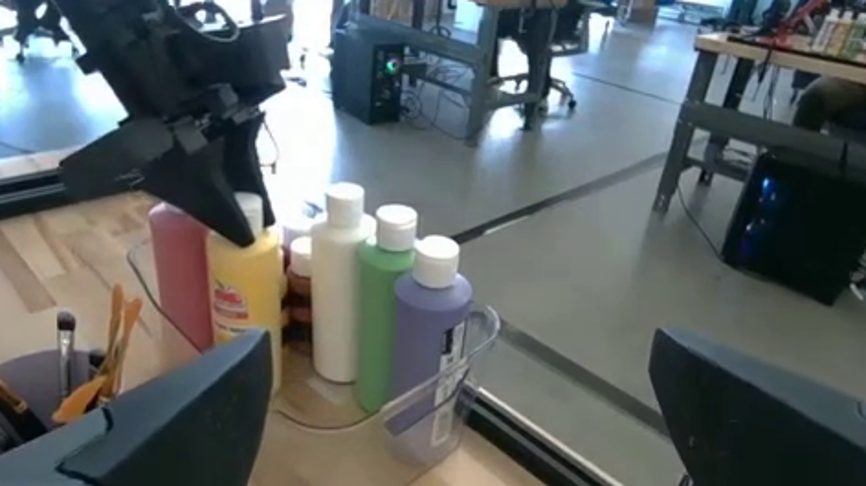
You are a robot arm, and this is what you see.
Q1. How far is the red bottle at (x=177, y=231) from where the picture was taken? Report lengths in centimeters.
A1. 41.7 cm or so.

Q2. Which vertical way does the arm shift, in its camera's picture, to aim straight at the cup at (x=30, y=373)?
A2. Looks like down.

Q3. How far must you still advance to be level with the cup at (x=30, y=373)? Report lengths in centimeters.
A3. 17.0 cm in the pointing direction.

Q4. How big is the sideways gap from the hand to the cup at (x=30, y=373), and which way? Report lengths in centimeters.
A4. Should be 21.3 cm to the left.

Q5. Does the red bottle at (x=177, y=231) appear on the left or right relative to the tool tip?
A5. Easy: left.

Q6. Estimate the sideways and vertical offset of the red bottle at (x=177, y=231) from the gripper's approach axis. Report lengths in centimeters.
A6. The gripper should go 18.1 cm to the left and 7.3 cm down.

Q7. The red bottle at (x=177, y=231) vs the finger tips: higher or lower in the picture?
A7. The red bottle at (x=177, y=231) is higher in the picture.

